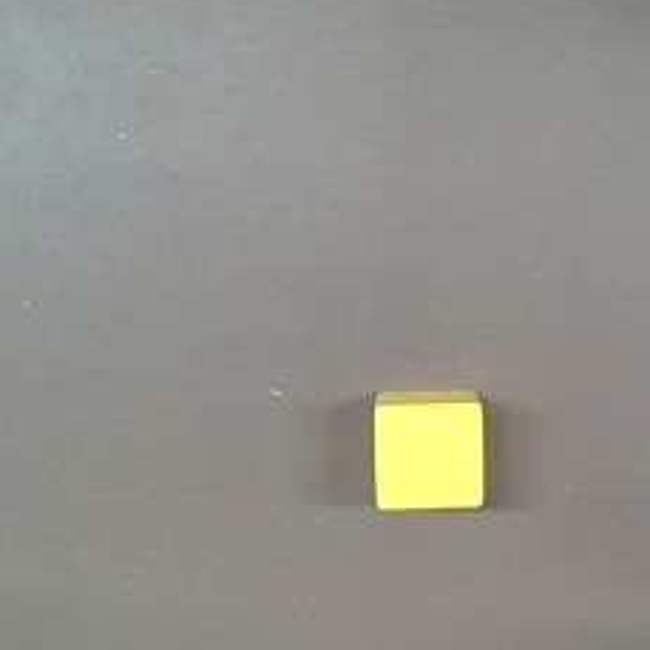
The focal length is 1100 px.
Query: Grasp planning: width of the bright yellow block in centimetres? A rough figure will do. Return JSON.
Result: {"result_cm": 5}
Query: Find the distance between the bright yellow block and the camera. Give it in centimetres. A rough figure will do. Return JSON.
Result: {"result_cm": 51}
